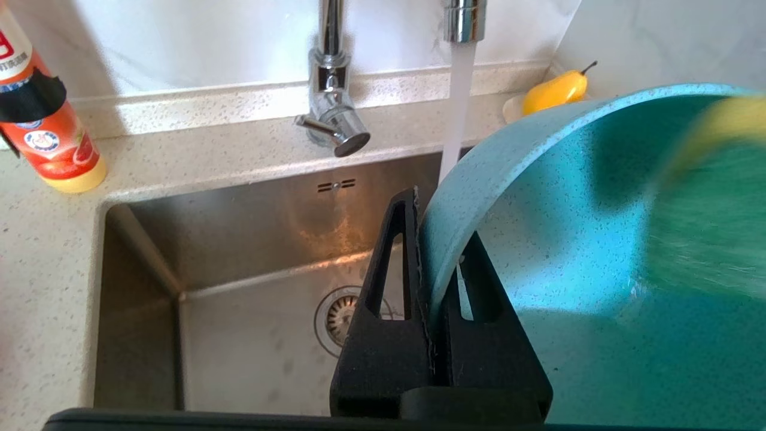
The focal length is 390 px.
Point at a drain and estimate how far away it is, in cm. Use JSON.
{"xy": [336, 307], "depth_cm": 58.0}
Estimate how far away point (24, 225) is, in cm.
36.4
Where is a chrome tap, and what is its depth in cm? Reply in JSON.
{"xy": [333, 124], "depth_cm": 41.3}
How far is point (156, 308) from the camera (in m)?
0.475
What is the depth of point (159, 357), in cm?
45.0
